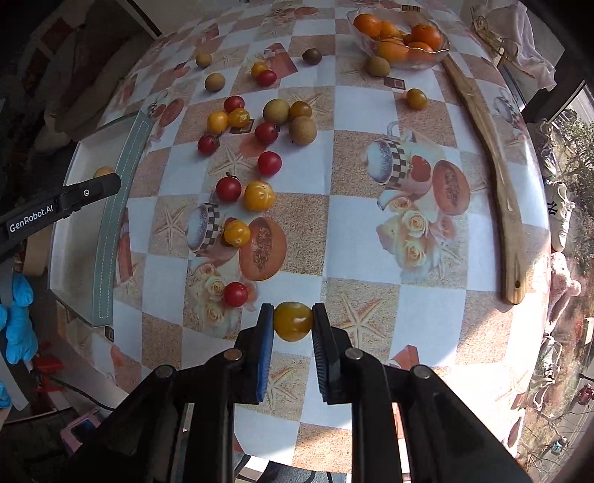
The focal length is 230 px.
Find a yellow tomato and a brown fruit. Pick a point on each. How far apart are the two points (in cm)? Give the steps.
Yellow tomato: pixel (258, 195), depth ≈ 17.4 cm
Brown fruit: pixel (302, 128), depth ≈ 17.3 cm
Gap across the image ≈ 7.0 cm
Depth gap = 17.4 − 17.3 = 0.1 cm
Total distance = √(gap across the image² + depth gap²) = √(7.0² + 0.1²) = 7.0 cm
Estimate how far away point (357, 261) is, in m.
0.173
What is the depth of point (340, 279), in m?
0.174
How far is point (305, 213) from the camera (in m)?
0.186
